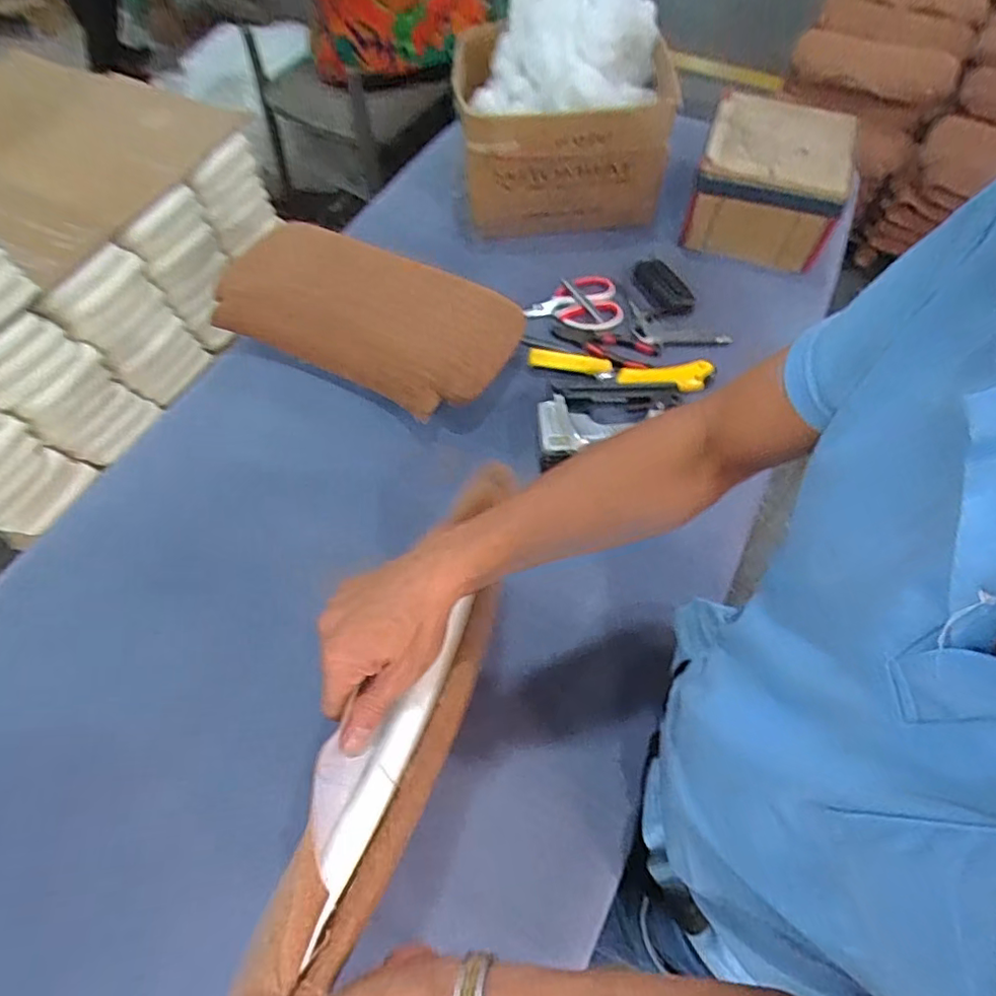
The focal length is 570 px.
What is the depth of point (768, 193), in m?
0.794
